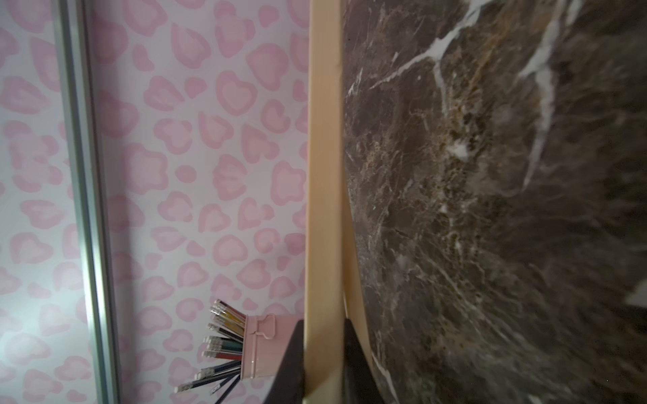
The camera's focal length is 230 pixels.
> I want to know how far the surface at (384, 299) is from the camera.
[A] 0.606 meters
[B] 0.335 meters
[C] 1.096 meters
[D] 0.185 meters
D
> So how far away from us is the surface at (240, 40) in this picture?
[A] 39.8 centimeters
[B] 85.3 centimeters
A
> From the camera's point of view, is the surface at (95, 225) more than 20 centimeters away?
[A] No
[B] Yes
B
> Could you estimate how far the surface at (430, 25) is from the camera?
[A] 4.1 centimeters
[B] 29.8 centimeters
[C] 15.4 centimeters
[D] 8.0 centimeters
C
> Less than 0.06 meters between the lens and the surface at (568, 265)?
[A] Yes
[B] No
B
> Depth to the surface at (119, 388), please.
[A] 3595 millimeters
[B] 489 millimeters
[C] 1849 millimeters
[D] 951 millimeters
B
